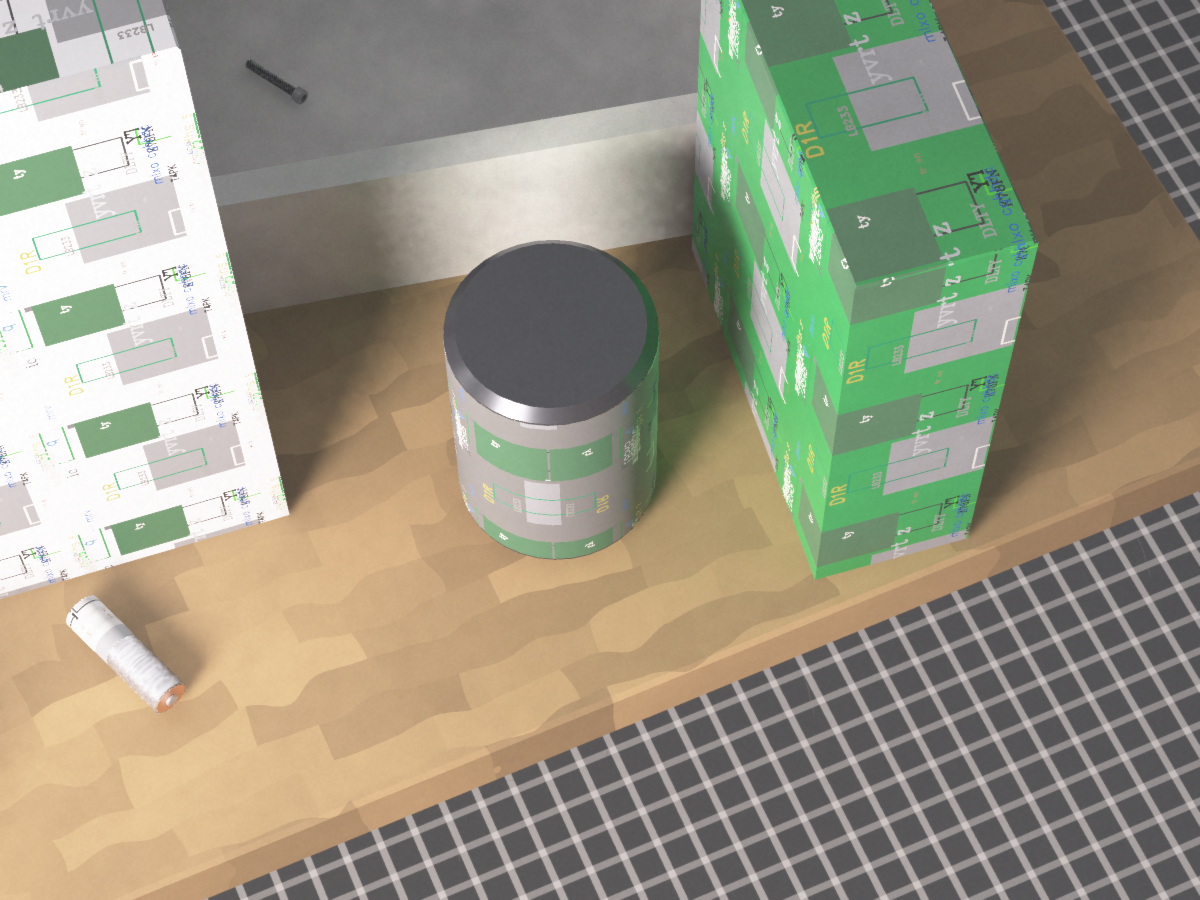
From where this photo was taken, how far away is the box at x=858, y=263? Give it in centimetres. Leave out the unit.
83.6

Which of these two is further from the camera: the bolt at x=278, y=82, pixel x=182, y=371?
bolt at x=278, y=82

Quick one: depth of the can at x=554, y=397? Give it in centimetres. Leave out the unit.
92.0

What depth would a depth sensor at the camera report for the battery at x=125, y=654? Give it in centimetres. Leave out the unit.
98.1

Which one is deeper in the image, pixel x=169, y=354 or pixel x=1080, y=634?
pixel x=1080, y=634

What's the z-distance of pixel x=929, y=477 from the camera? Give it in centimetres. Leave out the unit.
96.1

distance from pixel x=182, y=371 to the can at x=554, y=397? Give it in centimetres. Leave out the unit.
12.5

